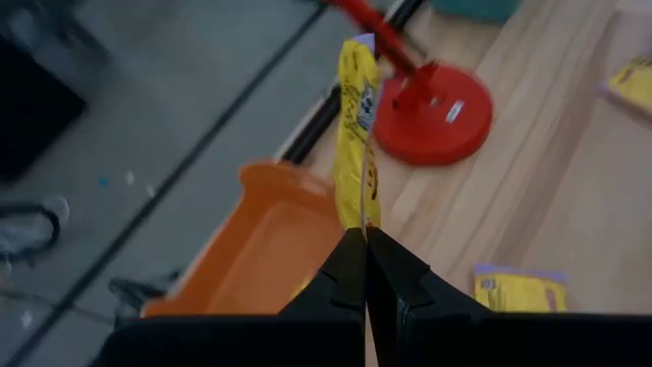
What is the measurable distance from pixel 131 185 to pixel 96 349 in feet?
2.425

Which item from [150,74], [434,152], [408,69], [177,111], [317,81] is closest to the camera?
[408,69]

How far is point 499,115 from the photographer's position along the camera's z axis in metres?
0.404

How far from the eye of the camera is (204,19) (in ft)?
7.114

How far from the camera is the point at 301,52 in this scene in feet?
5.911

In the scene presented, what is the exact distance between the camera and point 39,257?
1.547m

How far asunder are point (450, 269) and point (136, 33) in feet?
8.869

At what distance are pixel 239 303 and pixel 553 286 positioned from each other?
31.4cm

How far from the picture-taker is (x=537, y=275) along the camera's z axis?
31.4cm

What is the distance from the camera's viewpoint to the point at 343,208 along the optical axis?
0.372 feet

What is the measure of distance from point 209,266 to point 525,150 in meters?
0.376

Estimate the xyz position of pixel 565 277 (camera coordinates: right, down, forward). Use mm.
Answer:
(225, 86, 308)

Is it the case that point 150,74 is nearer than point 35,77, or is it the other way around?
point 35,77

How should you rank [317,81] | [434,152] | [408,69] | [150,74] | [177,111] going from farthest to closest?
1. [150,74]
2. [177,111]
3. [317,81]
4. [434,152]
5. [408,69]

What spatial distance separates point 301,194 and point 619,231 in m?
0.320

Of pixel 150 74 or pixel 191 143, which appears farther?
pixel 150 74

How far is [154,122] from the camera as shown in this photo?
180.7cm

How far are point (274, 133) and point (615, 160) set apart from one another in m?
1.371

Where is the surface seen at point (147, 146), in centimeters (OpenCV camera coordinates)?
(-95.9, -21.2, 173.7)

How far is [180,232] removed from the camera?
1436 mm

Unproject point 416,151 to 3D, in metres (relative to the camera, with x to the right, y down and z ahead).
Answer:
(0.101, -0.040, 0.380)

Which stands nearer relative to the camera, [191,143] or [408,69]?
[408,69]

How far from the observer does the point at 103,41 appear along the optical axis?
2.328 metres
